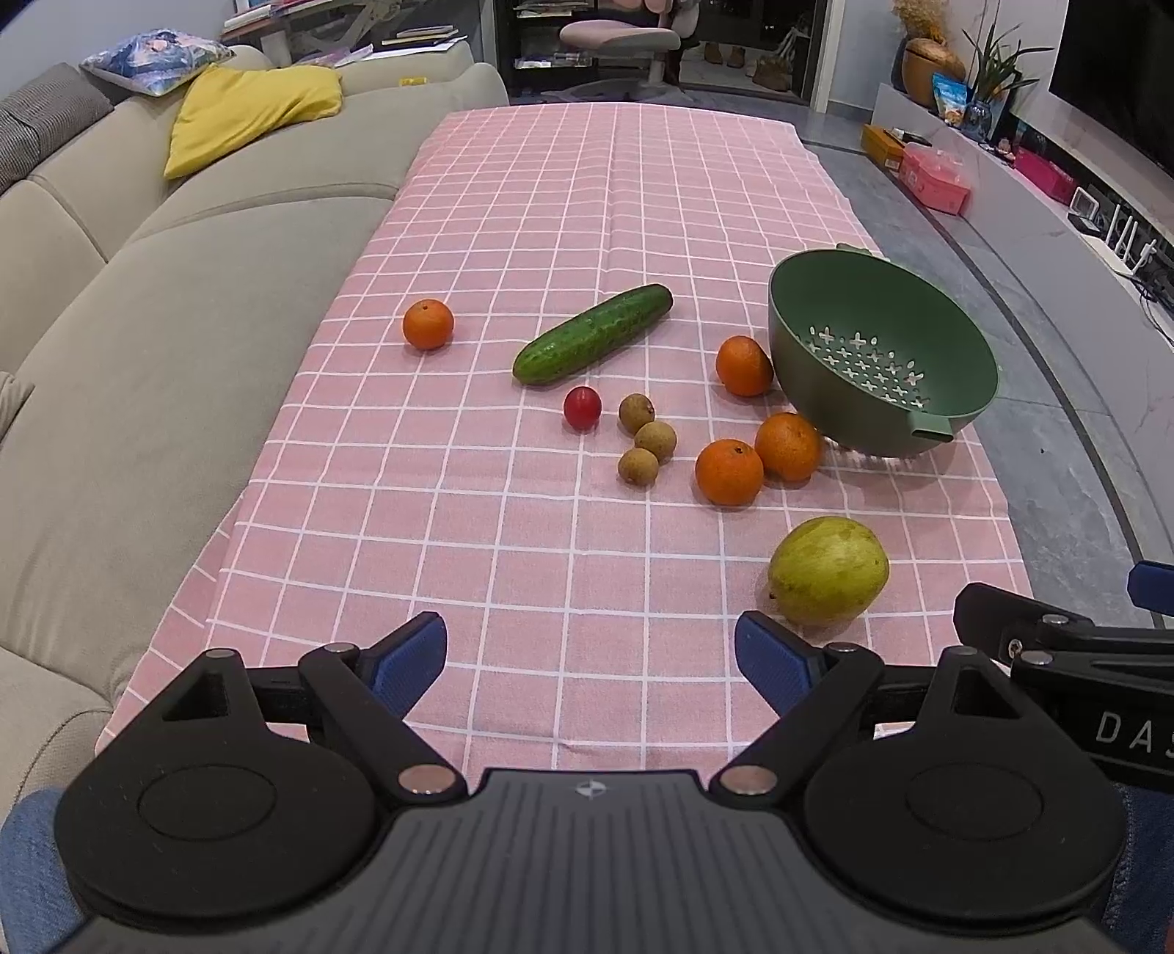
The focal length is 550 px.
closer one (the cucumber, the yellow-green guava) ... the yellow-green guava
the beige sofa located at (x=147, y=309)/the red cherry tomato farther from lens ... the beige sofa
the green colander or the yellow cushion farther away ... the yellow cushion
